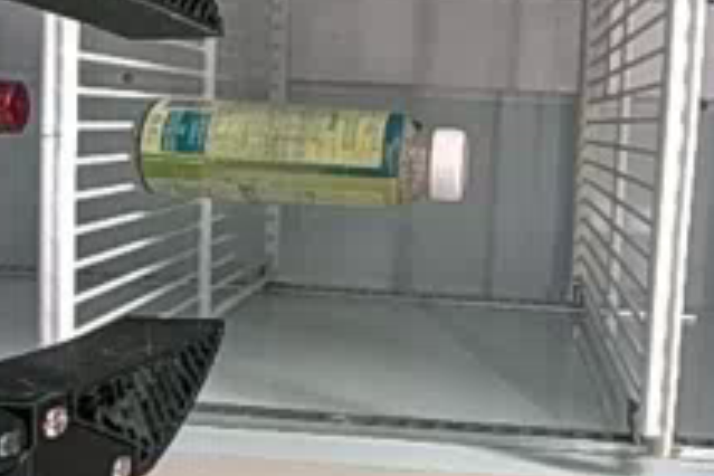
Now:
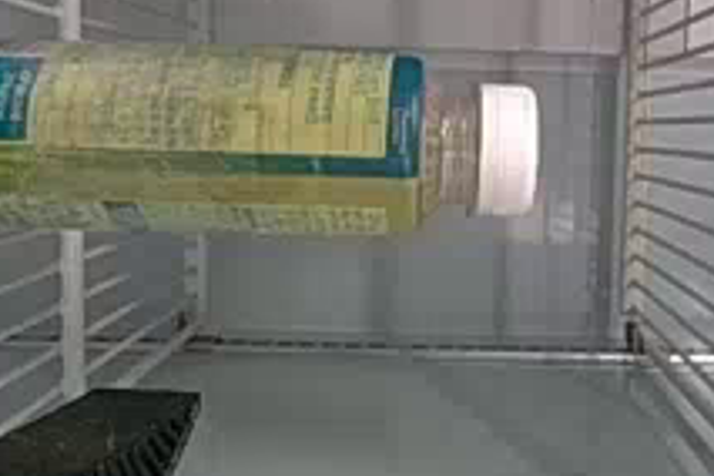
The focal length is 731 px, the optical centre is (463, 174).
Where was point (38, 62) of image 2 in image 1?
[210, 113]
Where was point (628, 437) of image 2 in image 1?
[547, 349]
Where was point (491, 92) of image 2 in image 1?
[440, 134]
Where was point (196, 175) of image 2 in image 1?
[286, 174]
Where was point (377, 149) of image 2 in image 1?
[376, 163]
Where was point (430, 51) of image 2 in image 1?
[441, 87]
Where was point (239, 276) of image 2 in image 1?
[303, 243]
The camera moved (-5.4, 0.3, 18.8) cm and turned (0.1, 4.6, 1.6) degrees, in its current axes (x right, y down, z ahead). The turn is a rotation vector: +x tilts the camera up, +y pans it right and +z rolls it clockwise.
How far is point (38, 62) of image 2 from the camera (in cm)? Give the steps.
Same point in image 1: (210, 113)
Lens distortion: small
Without the rotation = (210, 113) rotated by (-0.1, -4.6, -1.6) degrees = (141, 121)
Parallax in x = 141 - 38 = 103 px
Pixels from centre = 141 - 463 = -322 px
Depth = (focal length * move right - pixels from centre * move ahead) / parallax = (731 * (-5.4) - (-322) * 18.8) / 103 = (-3947.4 - (-6053.6)) / 103 = 2106.2 / 103 = 20.4 cm
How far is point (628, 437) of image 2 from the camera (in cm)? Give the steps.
Same point in image 1: (547, 349)
Lens distortion: small
Without the rotation = (547, 349) rotated by (-0.1, -4.6, -1.6) degrees = (493, 348)
Parallax in x = 493 - 628 = -135 px
Pixels from centre = 493 - 463 = 30 px
Depth = (focal length * move right - pixels from centre * move ahead) / parallax = (731 * (-5.4) - 30 * 18.8) / (-135) = (-3947.4 - 564) / (-135) = -4511.4 / (-135) = 33.4 cm
